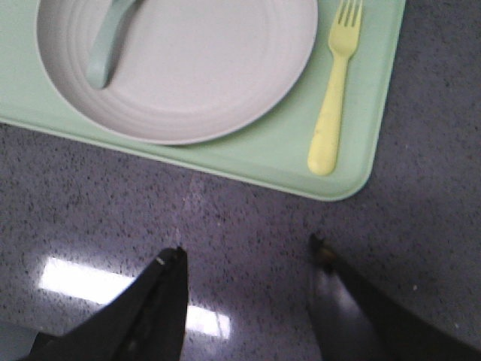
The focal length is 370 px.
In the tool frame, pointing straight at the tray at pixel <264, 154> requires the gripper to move down.
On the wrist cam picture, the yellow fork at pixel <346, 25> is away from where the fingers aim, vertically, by 0.08 metres up.
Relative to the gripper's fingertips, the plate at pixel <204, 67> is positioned 0.03 metres left, 0.04 metres up and 0.23 metres forward.
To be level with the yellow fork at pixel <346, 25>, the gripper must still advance 0.25 metres.
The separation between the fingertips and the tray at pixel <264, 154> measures 0.19 metres.
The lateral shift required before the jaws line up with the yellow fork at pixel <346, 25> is 0.09 metres right.
